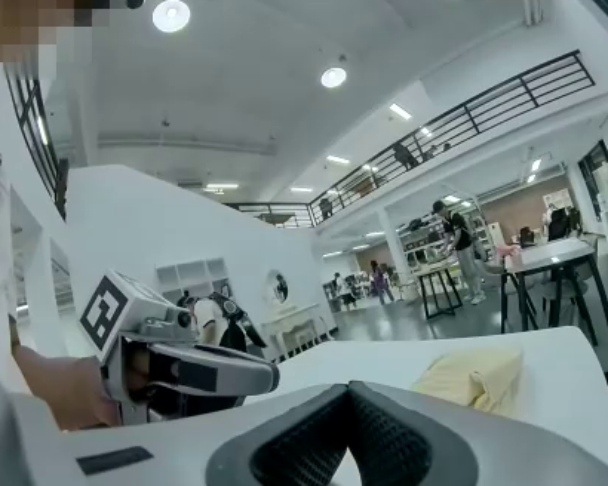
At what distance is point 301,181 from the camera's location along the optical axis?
989.8 centimetres

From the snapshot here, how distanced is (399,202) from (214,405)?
5.93 meters

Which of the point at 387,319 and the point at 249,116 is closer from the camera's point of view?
the point at 387,319

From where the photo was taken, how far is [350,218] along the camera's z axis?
5928 millimetres

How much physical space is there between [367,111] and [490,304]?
5697 mm

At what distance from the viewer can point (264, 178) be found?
926.1 centimetres

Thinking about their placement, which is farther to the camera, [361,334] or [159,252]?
[361,334]

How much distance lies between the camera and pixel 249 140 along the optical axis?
7.08 meters

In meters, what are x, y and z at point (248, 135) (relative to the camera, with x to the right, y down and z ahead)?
(-1.797, -3.353, 6.899)

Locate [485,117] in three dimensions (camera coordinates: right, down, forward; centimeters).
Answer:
(347.4, -268.4, 336.0)

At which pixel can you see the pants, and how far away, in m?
(473, 378), 0.268 m

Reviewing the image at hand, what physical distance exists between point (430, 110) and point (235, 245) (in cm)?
706.5

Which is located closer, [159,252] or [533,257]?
[533,257]

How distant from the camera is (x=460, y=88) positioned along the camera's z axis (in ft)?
12.54

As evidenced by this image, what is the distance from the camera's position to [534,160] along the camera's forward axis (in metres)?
3.56

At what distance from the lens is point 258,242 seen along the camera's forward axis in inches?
160.81

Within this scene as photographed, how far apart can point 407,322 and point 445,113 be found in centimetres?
437.5

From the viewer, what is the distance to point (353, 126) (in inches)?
248.69
